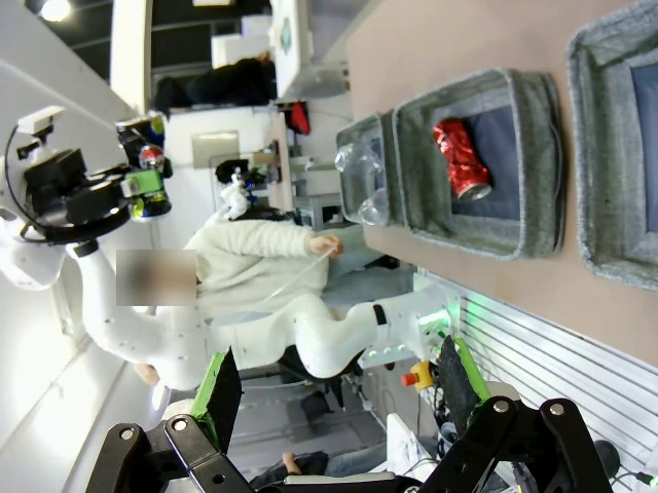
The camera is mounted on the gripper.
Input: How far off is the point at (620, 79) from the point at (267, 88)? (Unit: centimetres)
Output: 235.1
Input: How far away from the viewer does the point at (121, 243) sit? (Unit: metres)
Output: 3.805
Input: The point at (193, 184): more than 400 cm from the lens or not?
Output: Yep.
